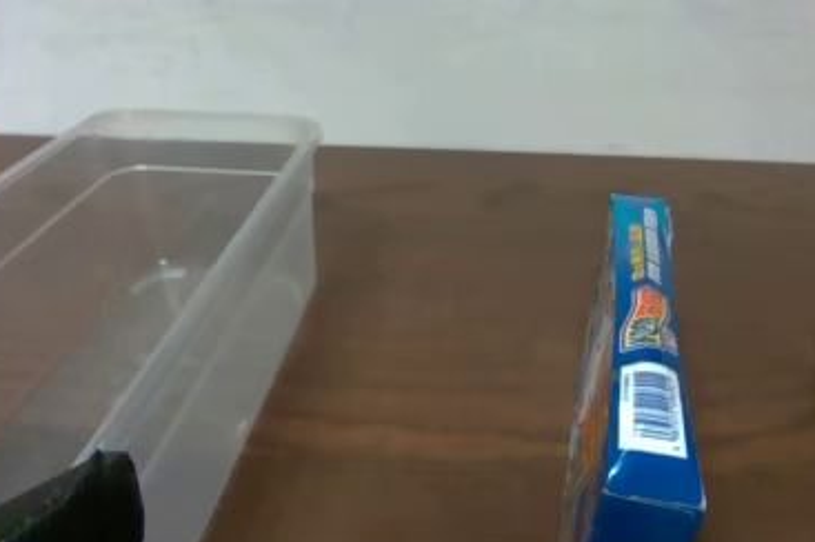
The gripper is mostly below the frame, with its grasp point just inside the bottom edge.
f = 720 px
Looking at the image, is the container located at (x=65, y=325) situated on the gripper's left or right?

Left, as far as I can tell.

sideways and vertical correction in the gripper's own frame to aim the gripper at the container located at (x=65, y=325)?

It's 8.7 inches left and 4.5 inches down.

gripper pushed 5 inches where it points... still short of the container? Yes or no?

Yes

